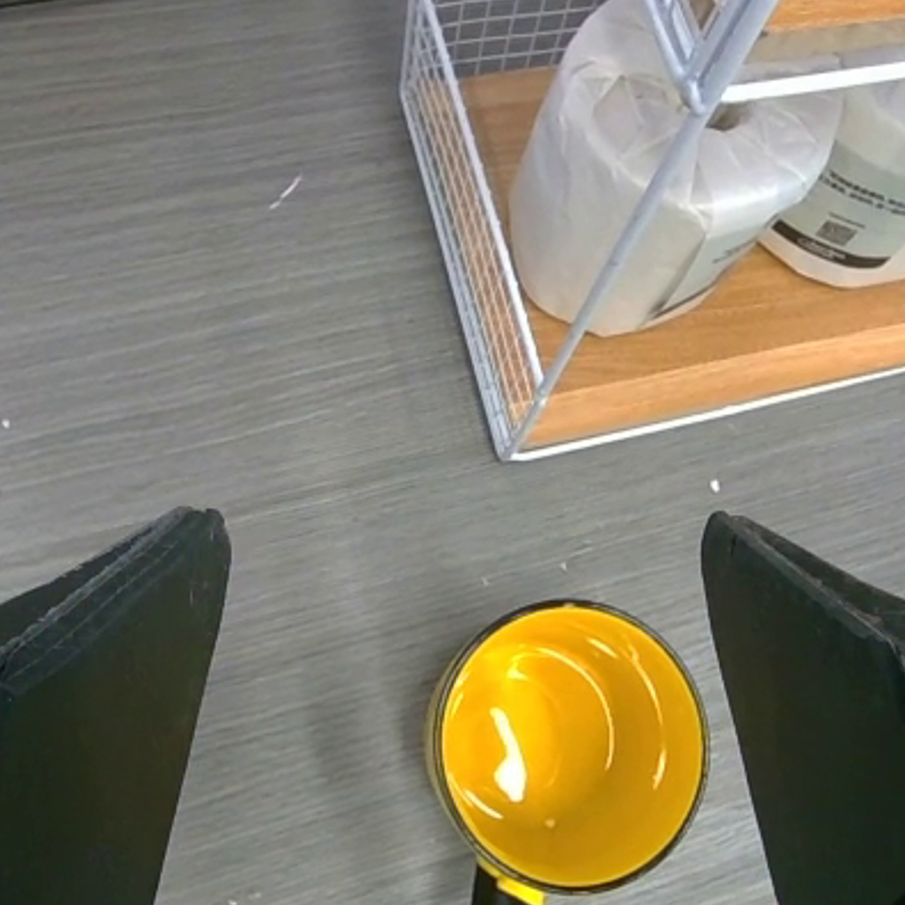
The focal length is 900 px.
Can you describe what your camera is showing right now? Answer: Two dark gripper fingers reach over a gray wood-grain surface, with a mug that is yellow inside between them and a wire-framed wooden shelf holding wrapped white rolls behind it.
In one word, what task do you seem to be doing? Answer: Grasping
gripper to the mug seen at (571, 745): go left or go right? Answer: Right
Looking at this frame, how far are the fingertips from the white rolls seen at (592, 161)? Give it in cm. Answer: 20.0 cm
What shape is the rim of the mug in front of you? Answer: The mug's rim is round.
